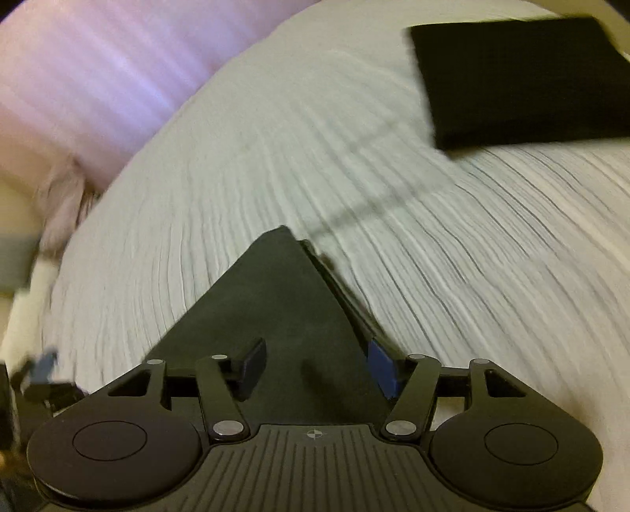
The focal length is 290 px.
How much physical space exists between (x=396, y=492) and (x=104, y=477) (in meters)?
0.053

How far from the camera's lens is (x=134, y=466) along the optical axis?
0.040 meters

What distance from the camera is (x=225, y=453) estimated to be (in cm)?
5.0

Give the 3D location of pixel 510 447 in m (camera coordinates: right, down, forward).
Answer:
(0.042, 0.036, 0.045)

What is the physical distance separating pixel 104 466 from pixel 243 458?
2.9 centimetres

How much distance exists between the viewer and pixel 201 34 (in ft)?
3.171

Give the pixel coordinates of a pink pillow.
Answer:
[91, 91]

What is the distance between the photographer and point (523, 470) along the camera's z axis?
0.037 m

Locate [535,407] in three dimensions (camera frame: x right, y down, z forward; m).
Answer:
(0.059, 0.034, 0.056)

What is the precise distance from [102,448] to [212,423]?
0.090 ft

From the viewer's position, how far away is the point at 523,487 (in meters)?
0.033

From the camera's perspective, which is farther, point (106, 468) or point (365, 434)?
point (365, 434)

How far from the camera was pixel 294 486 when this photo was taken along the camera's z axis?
4.2 centimetres

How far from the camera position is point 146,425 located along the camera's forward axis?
0.054m

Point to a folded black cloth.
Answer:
(524, 79)

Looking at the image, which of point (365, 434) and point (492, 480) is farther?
point (365, 434)

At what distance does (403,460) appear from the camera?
4.8 cm
